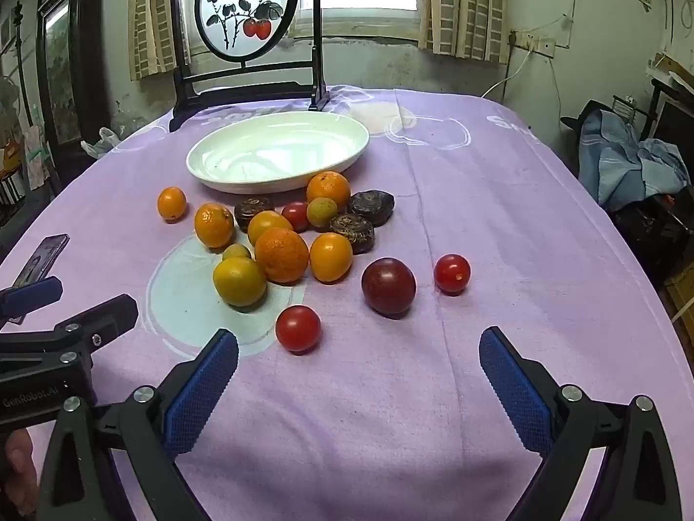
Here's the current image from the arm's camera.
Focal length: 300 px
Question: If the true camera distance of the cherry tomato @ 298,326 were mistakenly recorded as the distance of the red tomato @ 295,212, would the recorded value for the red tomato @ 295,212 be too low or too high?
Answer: too low

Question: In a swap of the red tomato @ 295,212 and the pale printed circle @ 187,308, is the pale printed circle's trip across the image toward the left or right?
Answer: right

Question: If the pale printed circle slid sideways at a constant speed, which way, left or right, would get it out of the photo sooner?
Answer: left

